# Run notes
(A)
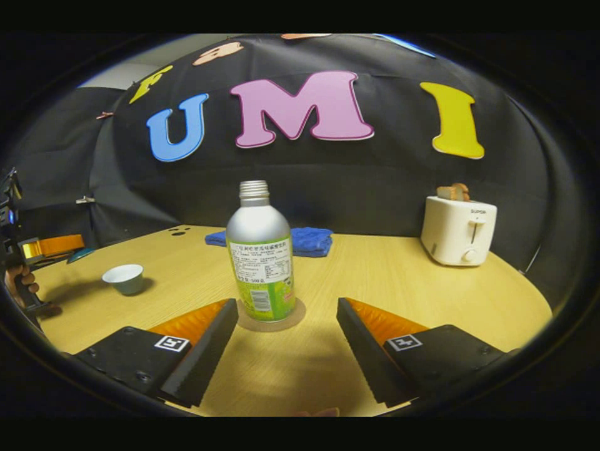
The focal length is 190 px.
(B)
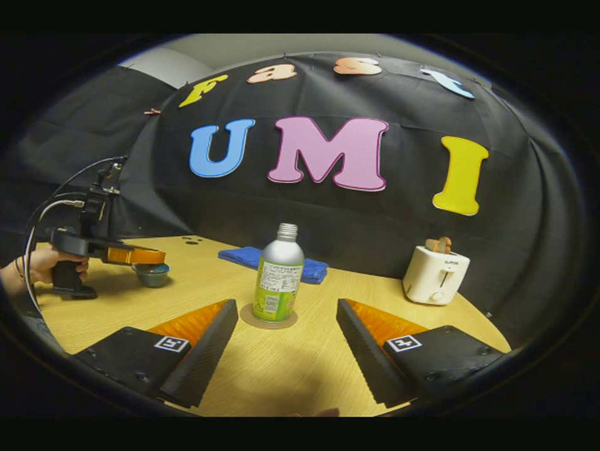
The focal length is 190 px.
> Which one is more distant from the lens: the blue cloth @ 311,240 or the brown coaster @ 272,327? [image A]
blue cloth
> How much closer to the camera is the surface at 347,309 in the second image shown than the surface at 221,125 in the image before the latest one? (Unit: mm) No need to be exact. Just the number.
332
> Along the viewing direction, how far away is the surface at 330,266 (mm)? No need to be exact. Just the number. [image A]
352
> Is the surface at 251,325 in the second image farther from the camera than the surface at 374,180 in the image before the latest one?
no
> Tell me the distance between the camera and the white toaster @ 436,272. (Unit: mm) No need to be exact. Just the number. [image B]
350
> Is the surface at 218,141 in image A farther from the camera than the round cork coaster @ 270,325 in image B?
yes
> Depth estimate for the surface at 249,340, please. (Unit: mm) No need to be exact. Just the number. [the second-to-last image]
157
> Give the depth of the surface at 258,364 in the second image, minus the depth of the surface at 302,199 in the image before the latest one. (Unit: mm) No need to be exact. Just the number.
-421
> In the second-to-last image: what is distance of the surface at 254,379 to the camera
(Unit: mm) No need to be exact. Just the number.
103
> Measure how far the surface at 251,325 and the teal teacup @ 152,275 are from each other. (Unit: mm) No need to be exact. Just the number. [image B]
211
